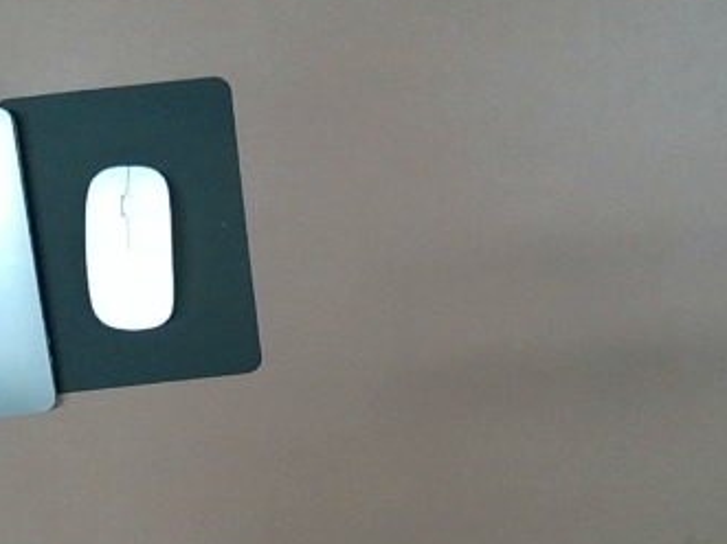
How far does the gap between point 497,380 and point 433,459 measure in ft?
0.244

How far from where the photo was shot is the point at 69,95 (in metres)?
0.571

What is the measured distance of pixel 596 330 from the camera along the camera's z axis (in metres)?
0.627

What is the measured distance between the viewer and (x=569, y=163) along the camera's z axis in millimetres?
612

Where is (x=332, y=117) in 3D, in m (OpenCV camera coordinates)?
(-0.022, -0.107, 0.592)

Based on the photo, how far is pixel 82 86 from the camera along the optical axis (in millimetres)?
572

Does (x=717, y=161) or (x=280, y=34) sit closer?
(x=280, y=34)

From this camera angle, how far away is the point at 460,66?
59.7cm

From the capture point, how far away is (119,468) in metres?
0.603

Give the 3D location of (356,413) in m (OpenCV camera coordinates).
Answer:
(-0.005, 0.103, 0.616)

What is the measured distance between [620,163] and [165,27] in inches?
13.02

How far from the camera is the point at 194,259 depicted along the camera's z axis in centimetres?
59.2

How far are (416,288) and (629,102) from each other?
7.84 inches

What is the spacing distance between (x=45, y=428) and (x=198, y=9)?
313mm

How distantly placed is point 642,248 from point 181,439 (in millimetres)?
360

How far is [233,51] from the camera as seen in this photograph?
580 mm

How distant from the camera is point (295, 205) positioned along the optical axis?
59.6 cm

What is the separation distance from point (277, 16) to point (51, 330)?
0.881 ft

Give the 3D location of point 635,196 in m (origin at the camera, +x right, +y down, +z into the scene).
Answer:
(0.194, -0.054, 0.620)

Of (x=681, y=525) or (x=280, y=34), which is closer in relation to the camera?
(x=280, y=34)

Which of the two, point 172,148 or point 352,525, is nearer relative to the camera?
point 172,148
